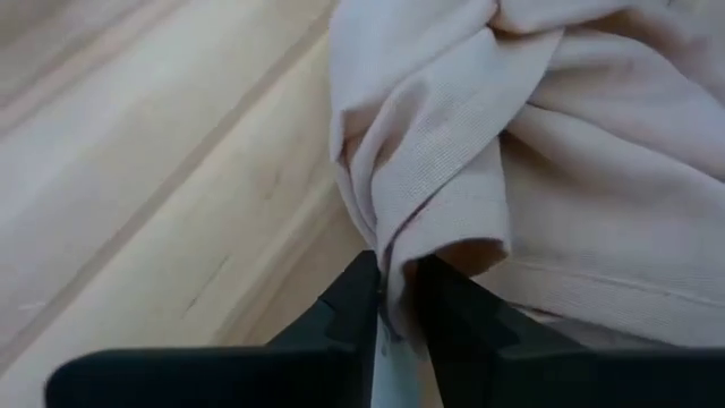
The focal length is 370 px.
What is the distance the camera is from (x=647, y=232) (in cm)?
12.7

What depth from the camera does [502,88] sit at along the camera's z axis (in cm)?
10.5

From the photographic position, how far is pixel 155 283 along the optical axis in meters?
0.132

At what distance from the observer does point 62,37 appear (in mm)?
164

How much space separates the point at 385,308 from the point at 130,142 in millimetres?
126

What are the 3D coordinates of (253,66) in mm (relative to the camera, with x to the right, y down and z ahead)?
(-49, -62, 161)

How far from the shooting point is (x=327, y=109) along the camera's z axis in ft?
0.509

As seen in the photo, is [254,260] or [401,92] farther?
[254,260]

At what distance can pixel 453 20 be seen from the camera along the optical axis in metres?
0.109

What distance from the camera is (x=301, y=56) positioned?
0.163 m

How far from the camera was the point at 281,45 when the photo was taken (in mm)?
165

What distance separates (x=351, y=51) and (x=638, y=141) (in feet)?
0.346

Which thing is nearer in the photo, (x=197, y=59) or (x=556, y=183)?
(x=556, y=183)

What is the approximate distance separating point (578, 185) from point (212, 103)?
0.488 ft

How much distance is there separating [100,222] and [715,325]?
8.72 inches

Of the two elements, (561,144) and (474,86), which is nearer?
(474,86)

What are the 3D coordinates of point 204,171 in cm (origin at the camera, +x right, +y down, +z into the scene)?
(-6.3, -1.3, 14.6)
